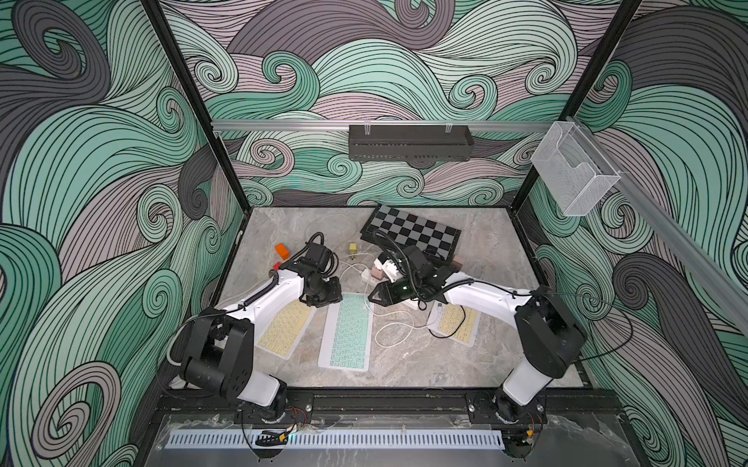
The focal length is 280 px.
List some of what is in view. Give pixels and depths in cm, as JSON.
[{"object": "green white keyboard", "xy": [346, 344], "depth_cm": 85.5}, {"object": "black base rail", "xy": [565, 403], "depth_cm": 77.7}]
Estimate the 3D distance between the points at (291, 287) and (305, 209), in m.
0.691
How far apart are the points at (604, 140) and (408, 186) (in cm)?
65.1
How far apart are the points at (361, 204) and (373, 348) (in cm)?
62.9
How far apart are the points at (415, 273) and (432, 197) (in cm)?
63.4
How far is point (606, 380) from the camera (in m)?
0.808
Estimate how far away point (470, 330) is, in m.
0.888
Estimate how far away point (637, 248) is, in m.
0.719
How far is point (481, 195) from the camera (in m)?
1.246
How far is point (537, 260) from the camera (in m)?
1.125
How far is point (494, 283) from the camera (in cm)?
100.1
